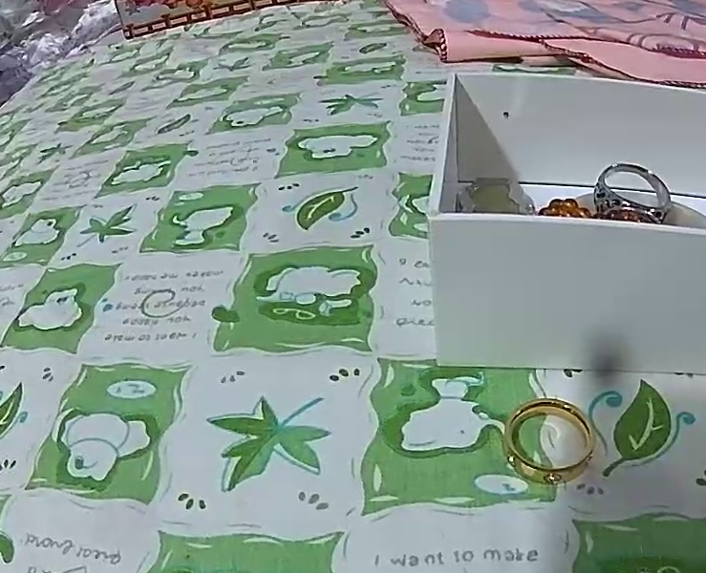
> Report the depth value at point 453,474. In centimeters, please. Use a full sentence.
The z-distance from the camera to point 453,474 is 12.4 centimeters.
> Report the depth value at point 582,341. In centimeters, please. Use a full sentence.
The z-distance from the camera to point 582,341 is 13.6 centimeters.
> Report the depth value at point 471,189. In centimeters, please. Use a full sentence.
The z-distance from the camera to point 471,189 is 20.8 centimeters.
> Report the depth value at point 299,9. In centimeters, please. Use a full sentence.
The z-distance from the camera to point 299,9 is 48.2 centimeters.
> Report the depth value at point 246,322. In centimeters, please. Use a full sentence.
The z-distance from the camera to point 246,322 is 17.2 centimeters.
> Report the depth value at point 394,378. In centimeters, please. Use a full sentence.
The z-distance from the camera to point 394,378 is 14.8 centimeters.
